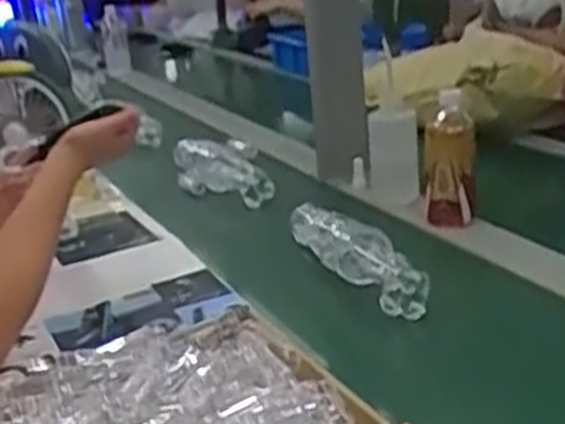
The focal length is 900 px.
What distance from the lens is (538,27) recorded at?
2.04 meters

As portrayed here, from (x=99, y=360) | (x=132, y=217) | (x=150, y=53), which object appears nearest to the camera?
(x=99, y=360)

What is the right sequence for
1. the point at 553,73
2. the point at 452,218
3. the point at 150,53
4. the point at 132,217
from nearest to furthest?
the point at 452,218 → the point at 132,217 → the point at 553,73 → the point at 150,53

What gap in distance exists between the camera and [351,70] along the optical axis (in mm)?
1443

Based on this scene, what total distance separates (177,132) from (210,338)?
3.124 ft

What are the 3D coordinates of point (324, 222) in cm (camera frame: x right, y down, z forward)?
(5.3, 1.3, 113.1)

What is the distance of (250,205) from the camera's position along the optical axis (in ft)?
4.51

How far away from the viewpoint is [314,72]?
1.43 m

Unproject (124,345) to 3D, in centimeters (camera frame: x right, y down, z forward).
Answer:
(-14.4, 12.2, 82.0)

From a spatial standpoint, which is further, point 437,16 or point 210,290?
point 437,16

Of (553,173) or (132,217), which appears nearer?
(132,217)

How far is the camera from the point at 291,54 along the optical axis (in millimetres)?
2547

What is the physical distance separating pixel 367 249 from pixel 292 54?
61.63 inches

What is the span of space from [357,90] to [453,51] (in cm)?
38.6

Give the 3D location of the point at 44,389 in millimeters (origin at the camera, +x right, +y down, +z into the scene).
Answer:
(-200, 149, 752)

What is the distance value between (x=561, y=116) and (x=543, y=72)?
0.326 feet

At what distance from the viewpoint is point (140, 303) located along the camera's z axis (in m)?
1.07

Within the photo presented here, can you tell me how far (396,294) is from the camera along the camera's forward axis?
984 mm

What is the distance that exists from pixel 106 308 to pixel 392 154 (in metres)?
0.52

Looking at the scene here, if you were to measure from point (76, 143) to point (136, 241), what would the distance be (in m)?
0.29

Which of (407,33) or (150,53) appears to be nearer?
(407,33)

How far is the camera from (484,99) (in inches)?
60.92

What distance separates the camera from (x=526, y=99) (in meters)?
1.59
